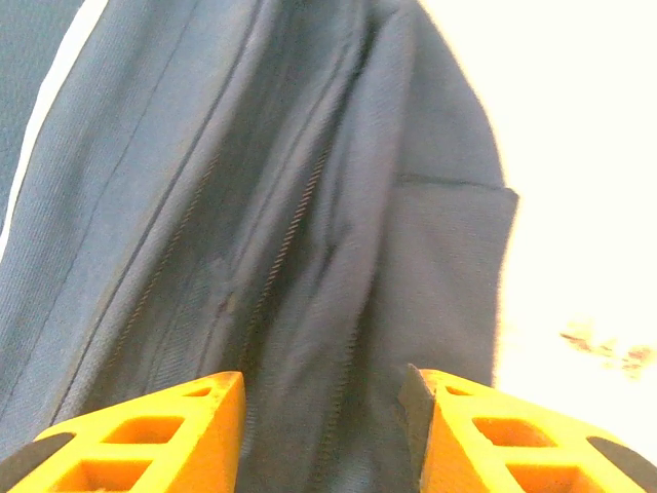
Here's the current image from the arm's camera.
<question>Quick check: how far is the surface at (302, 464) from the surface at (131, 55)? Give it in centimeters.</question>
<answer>My estimate is 11.5 centimetres.</answer>
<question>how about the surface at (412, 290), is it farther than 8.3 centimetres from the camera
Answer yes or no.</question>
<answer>yes</answer>
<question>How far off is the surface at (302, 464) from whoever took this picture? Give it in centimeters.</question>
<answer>Approximately 10.0 centimetres.</answer>
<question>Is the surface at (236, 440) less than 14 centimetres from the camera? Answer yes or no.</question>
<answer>yes</answer>
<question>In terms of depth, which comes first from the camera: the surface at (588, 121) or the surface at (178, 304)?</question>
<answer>Going with the surface at (178, 304).</answer>
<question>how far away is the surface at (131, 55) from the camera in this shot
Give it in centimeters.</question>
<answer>Depth: 10.7 centimetres.</answer>
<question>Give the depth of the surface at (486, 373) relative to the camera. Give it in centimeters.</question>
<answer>Close to 11.7 centimetres.</answer>
